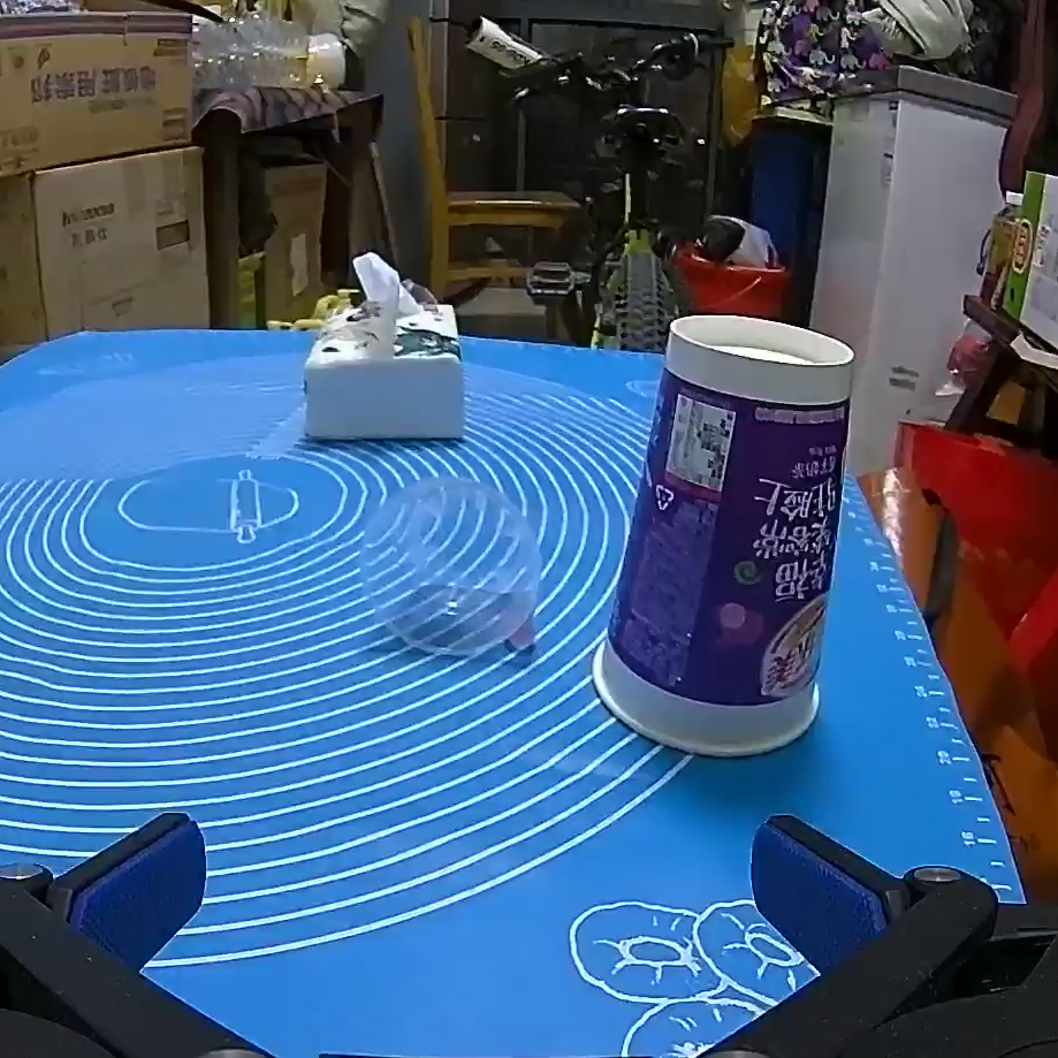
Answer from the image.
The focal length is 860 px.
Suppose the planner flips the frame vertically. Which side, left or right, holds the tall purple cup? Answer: right
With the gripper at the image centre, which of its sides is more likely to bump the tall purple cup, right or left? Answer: right
